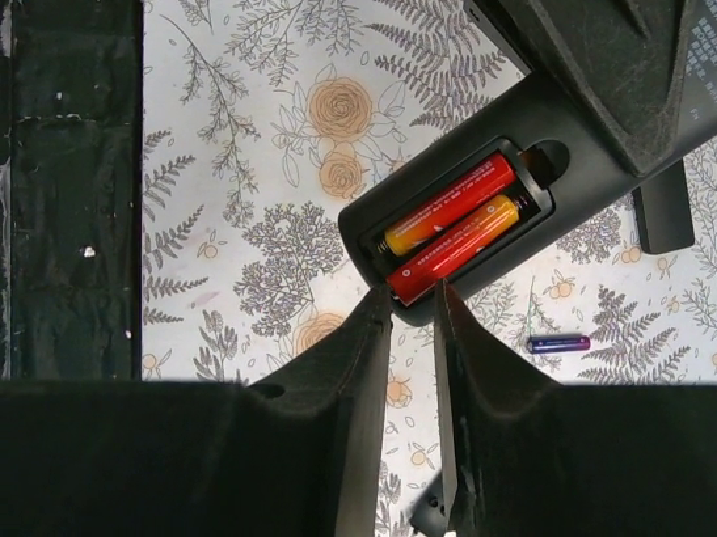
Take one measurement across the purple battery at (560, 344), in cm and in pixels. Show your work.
True size ≈ 4.5 cm
Endpoints: (527, 344), (590, 344)
Apparent size = 590 - 527 = 63 px
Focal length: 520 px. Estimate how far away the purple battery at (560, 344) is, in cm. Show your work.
Distance = focal length · true size / apparent size = 520 · 4.5 / 63 = 37.1 cm
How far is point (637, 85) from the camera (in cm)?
13.7
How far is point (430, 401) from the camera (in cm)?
33.7
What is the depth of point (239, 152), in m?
0.307
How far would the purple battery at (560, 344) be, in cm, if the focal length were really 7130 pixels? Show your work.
Distance = focal length · true size / apparent size = 7130 · 4.5 / 63 = 509.3 cm
